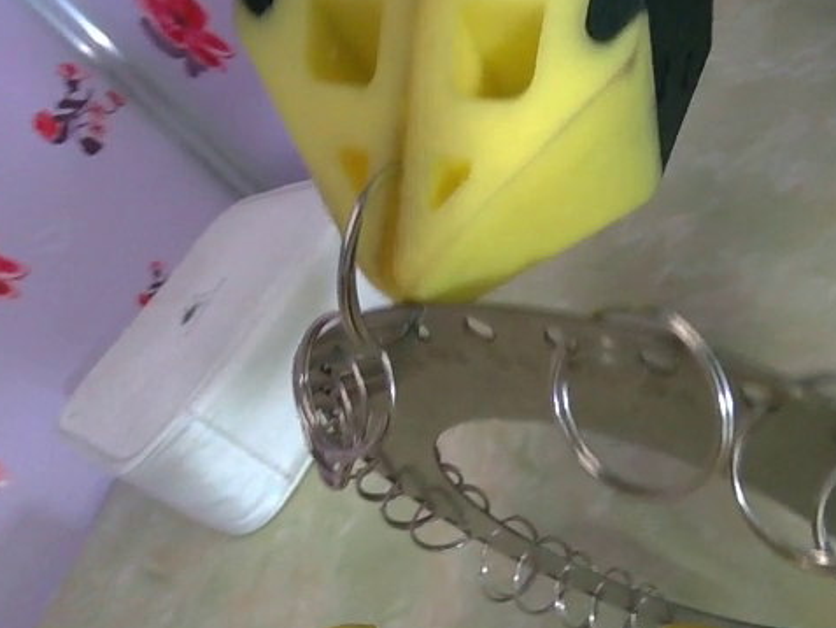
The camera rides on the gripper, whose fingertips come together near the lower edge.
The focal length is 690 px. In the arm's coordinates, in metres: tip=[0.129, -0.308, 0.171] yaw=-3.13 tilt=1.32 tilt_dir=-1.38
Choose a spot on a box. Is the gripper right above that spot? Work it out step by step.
Box: pixel (212, 404)
Spot straight below the gripper: below the image
Gap right in the image ~ -0.270 m
Gap up in the image ~ 0.234 m
Image right, in the arm's axes = (cos(yaw), sin(yaw)) = (cos(-3.13), sin(-3.13)) = (-1.000, -0.012)
Image up, in the arm's axes = (-sin(yaw), cos(yaw)) = (0.012, -1.000)
Move = gap right * image right + gap up * image up = -0.270 * (-1.000, -0.012) + 0.234 * (0.012, -1.000) = (0.273, -0.231) m
Target = tip + move = (0.129, -0.308) + (0.273, -0.231) = (0.402, -0.539) m
Length of the move = sqrt(0.273**2 + (-0.231)**2) = 0.358 m
Lined up (within 0.02 m)? 0.358 >= 0.02, so no
